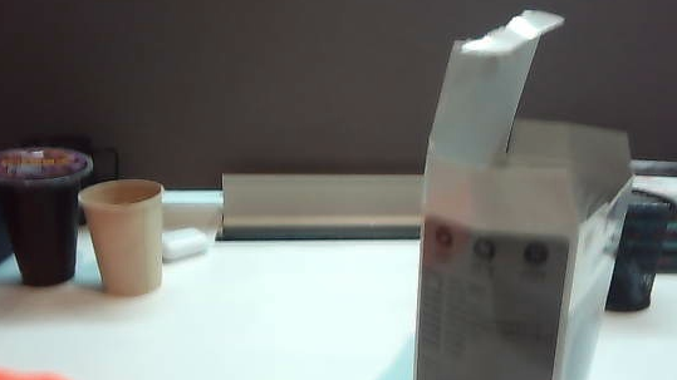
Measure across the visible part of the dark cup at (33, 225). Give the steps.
True span ≈ 13.4 cm
Edges: (33, 147), (33, 286)
Span in pixels = 286 - 147 = 139 px
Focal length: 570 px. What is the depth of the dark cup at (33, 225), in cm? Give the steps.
Distance from the camera = focal length × true span / span in pixels = 570 × 13.4 / 139 = 54.9 cm
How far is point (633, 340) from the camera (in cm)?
49.1
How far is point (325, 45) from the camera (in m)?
0.709
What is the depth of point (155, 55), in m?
0.698
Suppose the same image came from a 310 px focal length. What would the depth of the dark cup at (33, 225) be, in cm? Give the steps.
Distance from the camera = focal length × true span / span in pixels = 310 × 13.4 / 139 = 29.9 cm
